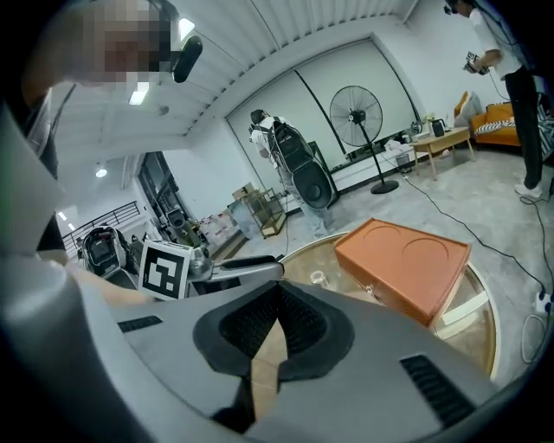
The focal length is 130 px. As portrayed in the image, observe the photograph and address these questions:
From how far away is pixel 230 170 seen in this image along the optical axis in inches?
109.22

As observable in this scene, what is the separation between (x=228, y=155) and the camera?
2637 mm

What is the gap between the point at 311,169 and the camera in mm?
1161

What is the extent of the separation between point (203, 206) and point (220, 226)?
3.951ft

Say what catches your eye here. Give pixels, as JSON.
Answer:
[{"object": "small container", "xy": [318, 279]}]

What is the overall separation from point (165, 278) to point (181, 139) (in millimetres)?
3898

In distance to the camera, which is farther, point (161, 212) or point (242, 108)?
point (161, 212)

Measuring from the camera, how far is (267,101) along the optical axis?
2.10 meters

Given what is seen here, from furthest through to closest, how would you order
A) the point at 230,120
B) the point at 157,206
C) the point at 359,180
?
the point at 157,206, the point at 230,120, the point at 359,180

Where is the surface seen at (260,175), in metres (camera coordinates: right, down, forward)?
(-0.393, -0.951, 2.791)

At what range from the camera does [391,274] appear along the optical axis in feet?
0.54

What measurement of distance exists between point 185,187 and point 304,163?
3829mm

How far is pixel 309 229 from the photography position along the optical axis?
1705mm

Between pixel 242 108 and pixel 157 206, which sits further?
pixel 157 206

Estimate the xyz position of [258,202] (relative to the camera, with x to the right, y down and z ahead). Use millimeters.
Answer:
(-358, -298, 2366)

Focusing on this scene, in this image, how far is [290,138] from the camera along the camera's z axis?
1084 millimetres

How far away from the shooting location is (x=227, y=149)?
2.58 metres

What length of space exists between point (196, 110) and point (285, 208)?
2.90 metres
